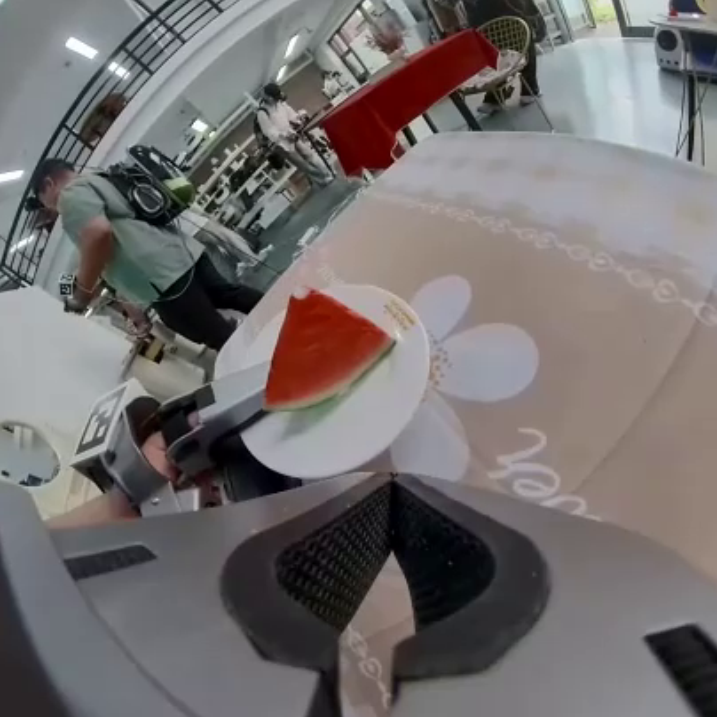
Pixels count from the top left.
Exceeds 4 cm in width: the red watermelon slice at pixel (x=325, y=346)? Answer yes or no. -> yes
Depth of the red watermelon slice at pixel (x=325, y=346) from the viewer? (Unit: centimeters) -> 15.2 cm
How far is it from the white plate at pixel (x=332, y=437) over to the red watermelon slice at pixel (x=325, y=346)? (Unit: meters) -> 0.055 m
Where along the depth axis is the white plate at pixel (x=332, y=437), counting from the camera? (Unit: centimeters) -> 15.4 cm
